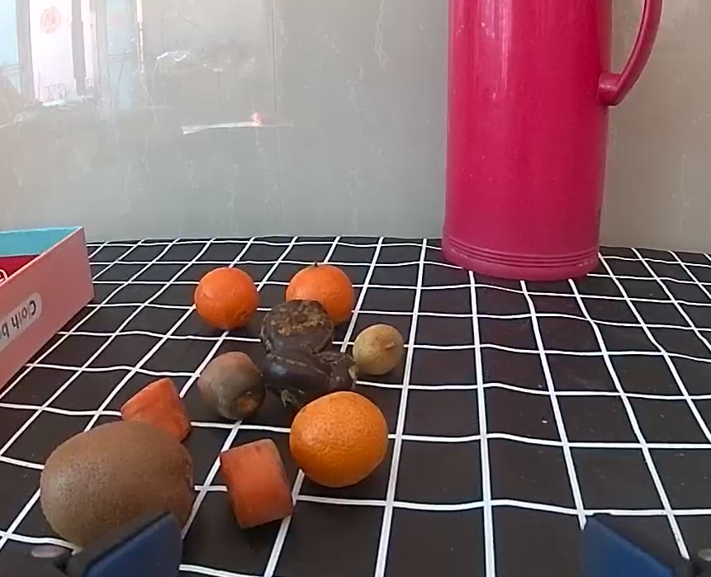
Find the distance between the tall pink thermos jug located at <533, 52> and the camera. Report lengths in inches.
Estimated at 16 in.
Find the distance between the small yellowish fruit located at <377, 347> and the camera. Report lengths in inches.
Estimated at 12 in.
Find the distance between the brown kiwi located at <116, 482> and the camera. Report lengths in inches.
Estimated at 7 in.
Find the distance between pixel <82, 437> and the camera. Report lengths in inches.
Estimated at 8 in.
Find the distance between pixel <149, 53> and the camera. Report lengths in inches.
Estimated at 22 in.
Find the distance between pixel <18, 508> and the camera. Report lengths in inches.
Estimated at 9 in.
